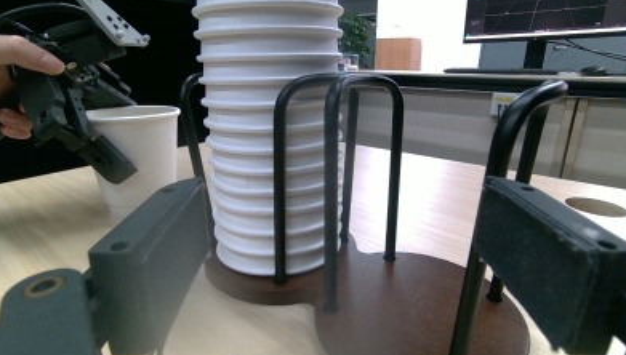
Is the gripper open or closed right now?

It's open.

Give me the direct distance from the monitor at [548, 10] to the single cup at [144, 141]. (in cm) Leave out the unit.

173.9

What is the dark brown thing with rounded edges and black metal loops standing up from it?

It is a holder or rack with a brown base and black metal rails.

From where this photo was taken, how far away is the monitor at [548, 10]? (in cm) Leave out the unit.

143.8

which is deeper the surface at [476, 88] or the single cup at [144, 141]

surface at [476, 88]

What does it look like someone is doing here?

Someone seems to be using hand-held grippers to handle white cups around a cup holder.

